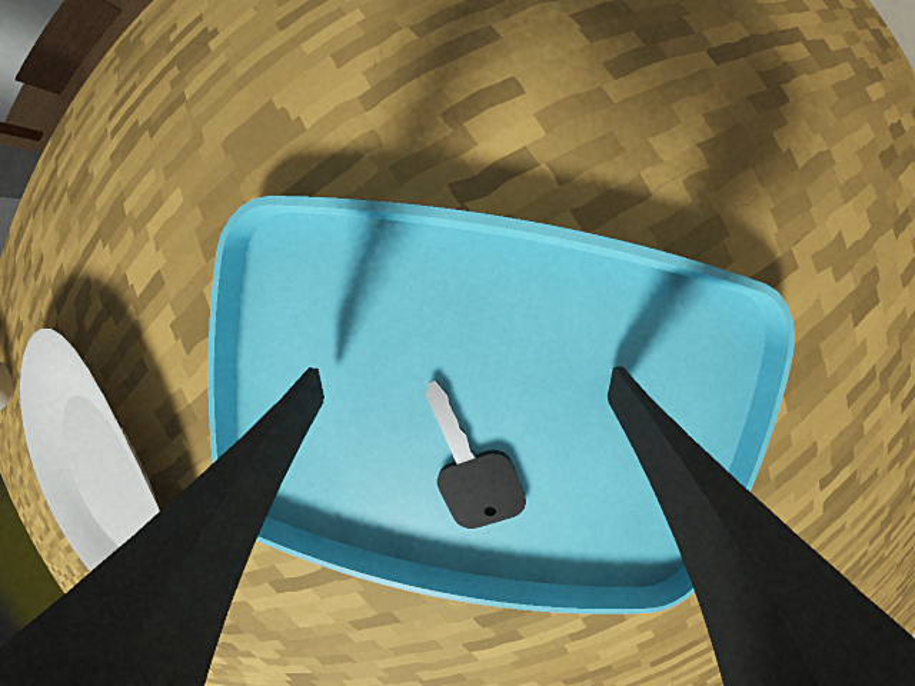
Question: how far sideways is the tray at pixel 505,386 from the tool tip
Answer: right: 1.2 centimetres

Question: Forward distance along the gripper's pointing direction, fingertips to the plate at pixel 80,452?
Answer: 0.6 centimetres

Question: What's the vertical misalignment between the gripper heading and the tray, seen in the wrist cam?
Answer: down: 0.3 centimetres

Question: distance left right from fingers to the spot at pixel 323,262?
Answer: left: 4.6 centimetres

Question: How far does the plate sit to either side of the jaws?
Answer: left: 25.3 centimetres

Question: Is the key inside 4.1 centimetres of the manipulator's finger tips? (Y/N)
Answer: Y

Question: The spot at pixel 189,348 is on the left or the right of the end effector?
Answer: left

Question: How big is the gap between the gripper tips and the spot at pixel 350,277?
Answer: 4.9 centimetres

